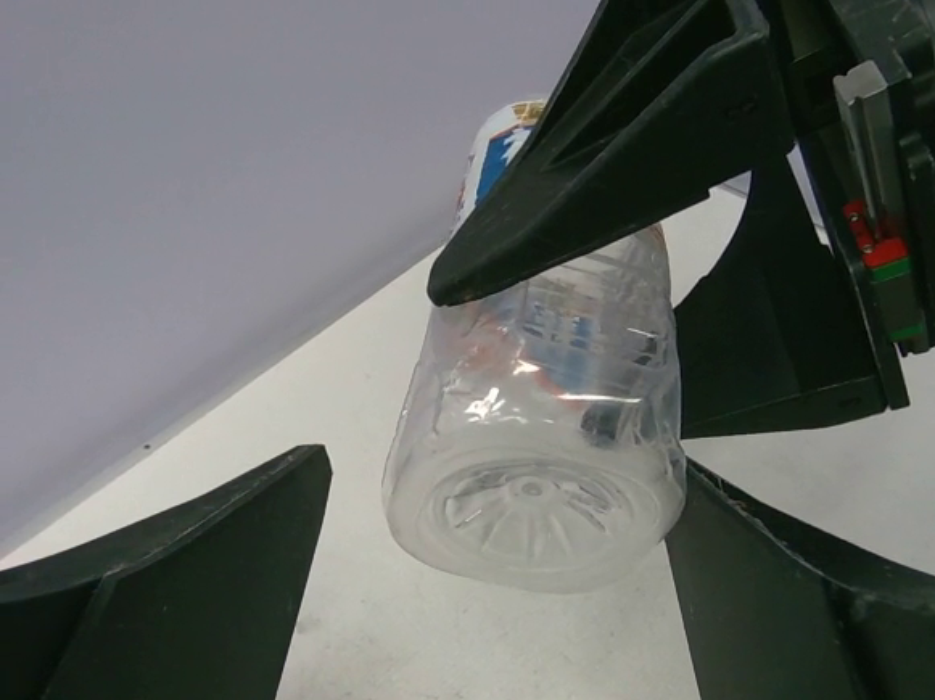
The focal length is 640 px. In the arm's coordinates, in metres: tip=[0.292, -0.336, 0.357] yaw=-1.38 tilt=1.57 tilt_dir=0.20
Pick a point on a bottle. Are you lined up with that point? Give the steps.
Bottle: at (535, 477)
Spot straight below the gripper: (490, 464)
Error right in the image ≈ 0.013 m
Error up in the image ≈ -0.018 m
Image right, in the arm's axes = (cos(yaw), sin(yaw)) = (cos(-1.38), sin(-1.38)) = (0.190, -0.982)
Image up, in the arm's axes = (-sin(yaw), cos(yaw)) = (0.982, 0.190)
Move = error right × image right + error up × image up = 0.013 × (0.190, -0.982) + (-0.018) × (0.982, 0.190) = (-0.015, -0.016) m
Goal = tip + move = (0.292, -0.336) + (-0.015, -0.016) = (0.277, -0.352) m
Length of the move = √((-0.015)² + (-0.016)²) = 0.022 m
Lined up (within 0.02 m)? 0.022 ≥ 0.02, so no
